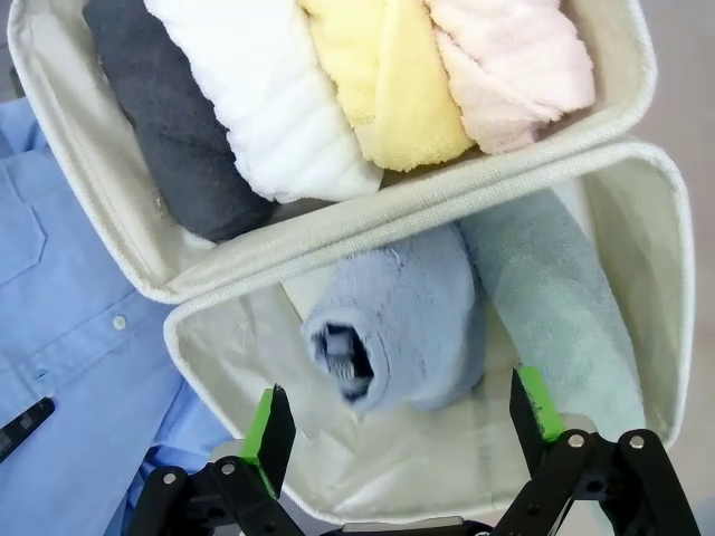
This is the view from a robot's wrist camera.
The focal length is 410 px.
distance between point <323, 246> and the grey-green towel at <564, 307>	6 inches
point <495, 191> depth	6 inches
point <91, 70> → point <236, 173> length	5 inches
